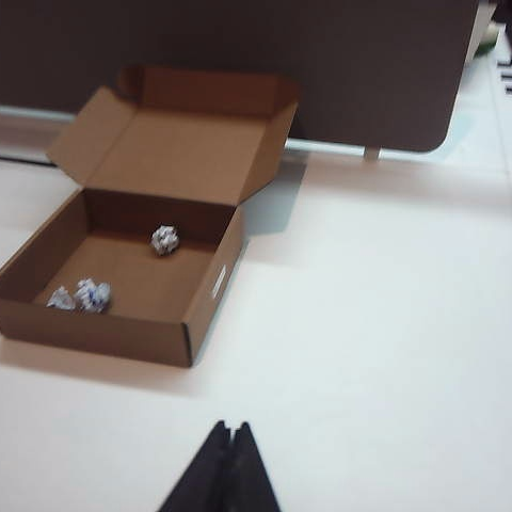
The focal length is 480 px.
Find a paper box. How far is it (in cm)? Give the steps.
Pixel: (173, 149)
Edges: (67, 173), (240, 248)
Apparent size = sqrt((240 - 67)**2 + (248 - 173)**2) = 189 px
Actual size ~ 23.6 cm
Distance from the camera = focal length * actual size / apparent size = 480 * 23.6 / 189 = 59.9 cm
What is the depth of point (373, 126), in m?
0.720
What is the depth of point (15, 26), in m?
0.723
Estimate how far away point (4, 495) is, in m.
0.374
